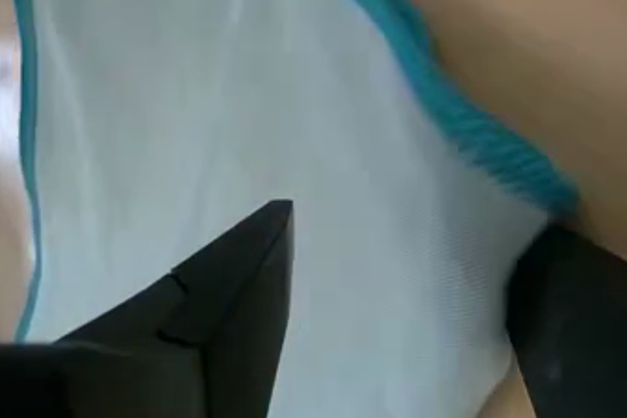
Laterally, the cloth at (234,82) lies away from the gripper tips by 4 centimetres to the left.
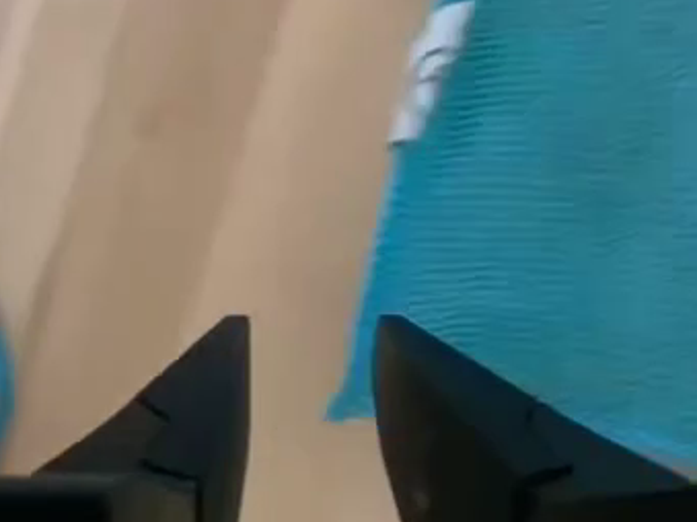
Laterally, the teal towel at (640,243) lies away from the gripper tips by 6 centimetres to the right.
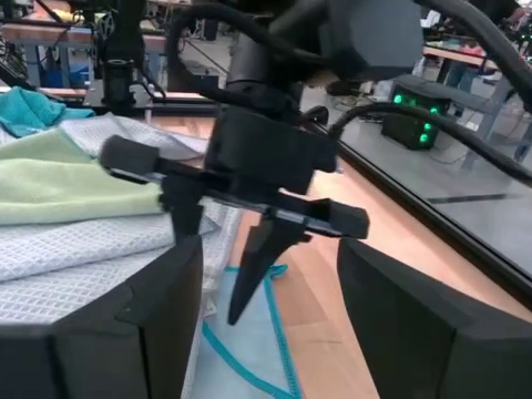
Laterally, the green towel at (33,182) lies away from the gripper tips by 24 centimetres to the left.
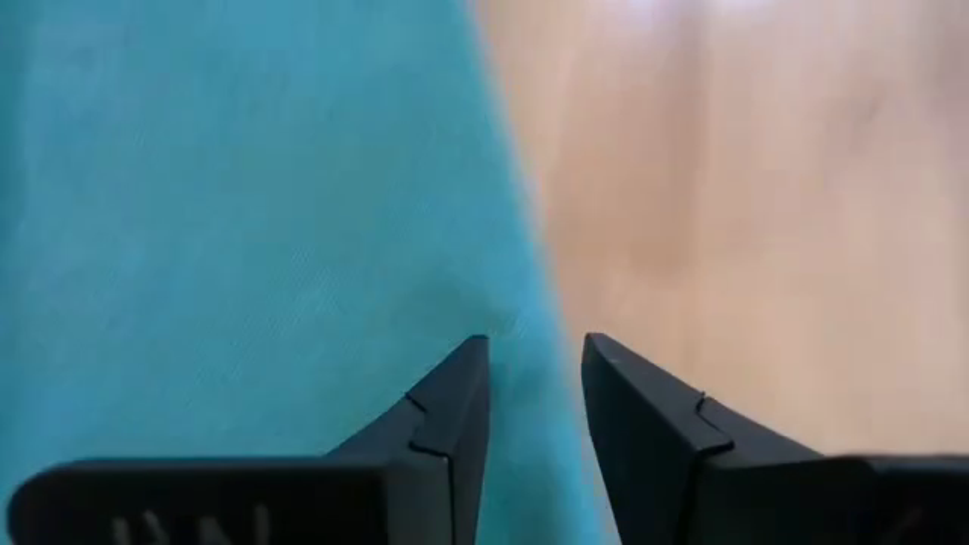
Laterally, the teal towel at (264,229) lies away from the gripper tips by 7 centimetres to the left.
